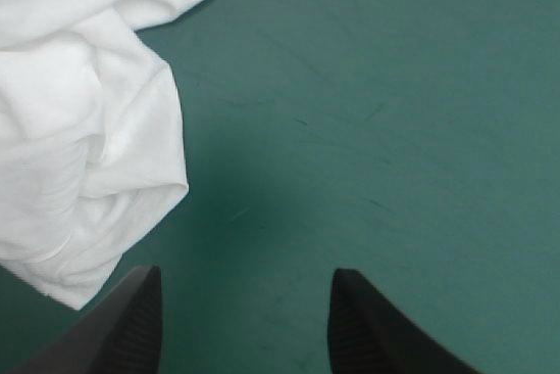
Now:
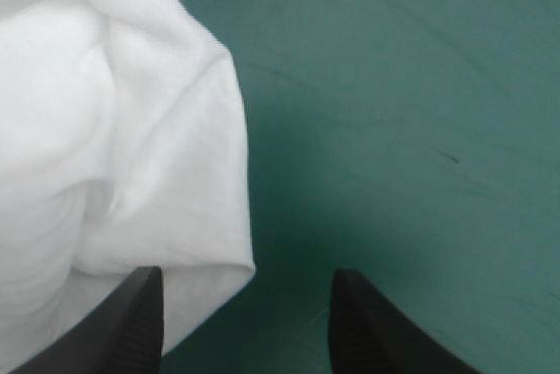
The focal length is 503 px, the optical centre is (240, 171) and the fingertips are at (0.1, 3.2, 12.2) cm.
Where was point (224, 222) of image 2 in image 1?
[170, 162]
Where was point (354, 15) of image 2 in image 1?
[243, 42]
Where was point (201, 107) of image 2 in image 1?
[152, 97]
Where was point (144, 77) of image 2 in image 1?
[118, 79]
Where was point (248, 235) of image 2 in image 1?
[183, 168]
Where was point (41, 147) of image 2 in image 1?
[58, 122]
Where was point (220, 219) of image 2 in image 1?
[167, 161]
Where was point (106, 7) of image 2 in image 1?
[95, 41]
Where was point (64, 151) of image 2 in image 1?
[76, 121]
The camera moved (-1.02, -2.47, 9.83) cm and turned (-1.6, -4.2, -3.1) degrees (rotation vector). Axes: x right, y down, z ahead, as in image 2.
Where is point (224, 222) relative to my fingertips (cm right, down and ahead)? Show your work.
Match in image 1: (170, 162)
Lens distortion: small
Without the rotation = (170, 162) rotated by (1.6, 4.2, 3.1) degrees = (208, 145)
Disparity in y = 145 - 222 = -77 px
Pixels from centre = 145 - 171 = -26 px
Depth = (focal length × move down - pixels from centre × move ahead) / disparity = (503 × (-2.47) - (-26) × 9.83) / (-77) = (-1242.41 - (-255.58)) / (-77) = -986.83 / (-77) = 12.8 cm
Right of the camera = (x - centre x) × depth / focal length = (224 - 240) × 12.8 / 503 = -0.4 cm
Down from the camera = (y - centre y) × depth / focal length = (222 - 171) × 12.8 / 503 = 1.3 cm
From the fingertips = (right, down, depth) - fingertips = (-0.4, 1.3, 12.8) - (0.1, 3.2, 12.2) = (-0.5, -1.9, 0.6) cm
Between the fingers? maybe
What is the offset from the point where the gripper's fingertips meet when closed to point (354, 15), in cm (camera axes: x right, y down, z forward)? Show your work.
Match in image 1: (243, 42)
Lens distortion: small
Without the rotation = (243, 42) rotated by (1.6, 4.2, 3.1) degrees = (288, 28)
Disparity in x = 288 - 354 = -66 px
Pixels from centre = 288 - 240 = 48 px
Depth = (focal length × move right - pixels from centre × move ahead) / disparity = (503 × (-1.02) - 48 × 9.83) / (-66) = (-513.06 - 471.84) / (-66) = -984.9 / (-66) = 14.9 cm
Right of the camera = (x - centre x) × depth / focal length = (354 - 240) × 14.9 / 503 = 3.4 cm
Down from the camera = (y - centre y) × depth / focal length = (15 - 171) × 14.9 / 503 = -4.6 cm
From the fingertips = (right, down, depth) - fingertips = (3.4, -4.6, 14.9) - (0.1, 3.2, 12.2) = (3.3, -7.8, 2.7) cm
Between the fingers? no
